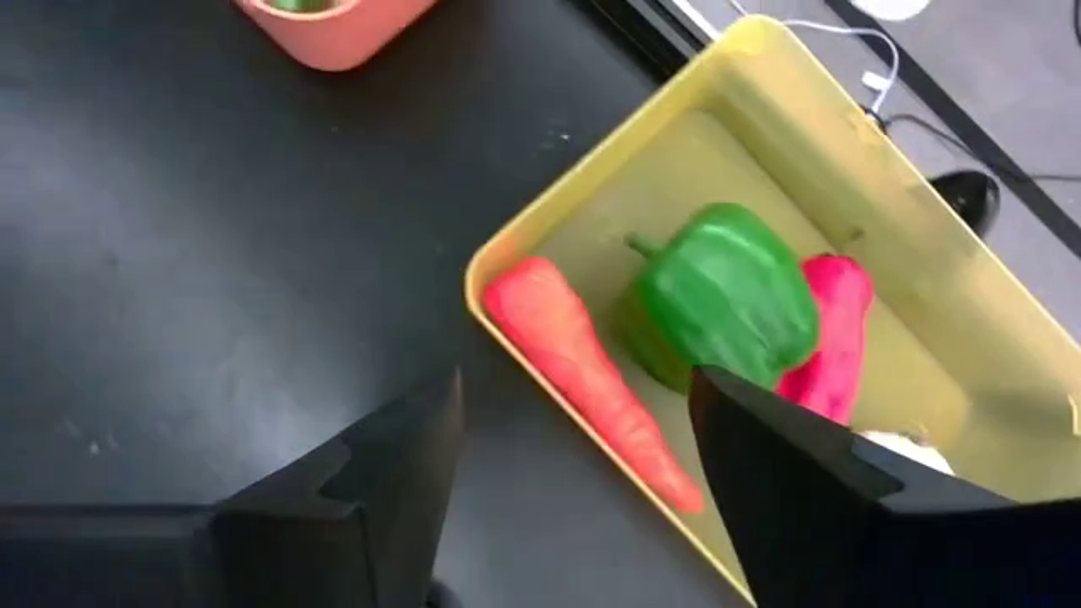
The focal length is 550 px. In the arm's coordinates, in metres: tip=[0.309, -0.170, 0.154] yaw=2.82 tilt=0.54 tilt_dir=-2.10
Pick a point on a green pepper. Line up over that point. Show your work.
Green pepper: pixel (727, 304)
Spot straight below the gripper: (518, 393)
Gap right in the image ~ 0.075 m
Gap up in the image ~ 0.034 m
Image right, in the arm's axes = (cos(yaw), sin(yaw)) = (cos(2.82), sin(2.82)) = (-0.949, 0.316)
Image up, in the arm's axes = (-sin(yaw), cos(yaw)) = (-0.316, -0.949)
Move = gap right * image right + gap up * image up = 0.075 * (-0.949, 0.316) + 0.034 * (-0.316, -0.949) = (-0.082, -0.009) m
Target = tip + move = (0.309, -0.170) + (-0.082, -0.009) = (0.227, -0.179) m
Length of the move = sqrt((-0.082)**2 + (-0.009)**2) = 0.082 m
Lined up already (within 0.02 m)? 0.082 >= 0.02, so no
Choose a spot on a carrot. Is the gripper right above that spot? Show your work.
Carrot: pixel (583, 372)
Spot straight below the gripper: (518, 393)
Gap right in the image ~ 0.025 m
Gap up in the image ~ 0.009 m
Image right, in the arm's axes = (cos(yaw), sin(yaw)) = (cos(2.82), sin(2.82)) = (-0.949, 0.316)
Image up, in the arm's axes = (-sin(yaw), cos(yaw)) = (-0.316, -0.949)
Move = gap right * image right + gap up * image up = 0.025 * (-0.949, 0.316) + 0.009 * (-0.316, -0.949) = (-0.027, -0.001) m
Target = tip + move = (0.309, -0.170) + (-0.027, -0.001) = (0.282, -0.171) m
Length of the move = sqrt((-0.027)**2 + (-0.001)**2) = 0.027 m
Lined up (within 0.02 m)? 0.027 >= 0.02, so no
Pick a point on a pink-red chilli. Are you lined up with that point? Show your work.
Pink-red chilli: pixel (833, 347)
Spot straight below the gripper: (518, 393)
Gap right in the image ~ 0.145 m
Gap up in the image ~ 0.021 m
Image right, in the arm's axes = (cos(yaw), sin(yaw)) = (cos(2.82), sin(2.82)) = (-0.949, 0.316)
Image up, in the arm's axes = (-sin(yaw), cos(yaw)) = (-0.316, -0.949)
Move = gap right * image right + gap up * image up = 0.145 * (-0.949, 0.316) + 0.021 * (-0.316, -0.949) = (-0.144, 0.026) m
Target = tip + move = (0.309, -0.170) + (-0.144, 0.026) = (0.165, -0.144) m
Length of the move = sqrt((-0.144)**2 + 0.026**2) = 0.146 m
Lined up (within 0.02 m)? 0.146 >= 0.02, so no
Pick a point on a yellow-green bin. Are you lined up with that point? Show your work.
Yellow-green bin: pixel (771, 53)
Spot straight below the gripper: (518, 393)
Gap right in the image ~ 0.107 m
Gap up in the image ~ 0.151 m
Image right, in the arm's axes = (cos(yaw), sin(yaw)) = (cos(2.82), sin(2.82)) = (-0.949, 0.316)
Image up, in the arm's axes = (-sin(yaw), cos(yaw)) = (-0.316, -0.949)
Move = gap right * image right + gap up * image up = 0.107 * (-0.949, 0.316) + 0.151 * (-0.316, -0.949) = (-0.149, -0.109) m
Target = tip + move = (0.309, -0.170) + (-0.149, -0.109) = (0.160, -0.279) m
Length of the move = sqrt((-0.149)**2 + (-0.109)**2) = 0.185 m
Lined up (within 0.02 m)? 0.185 >= 0.02, so no
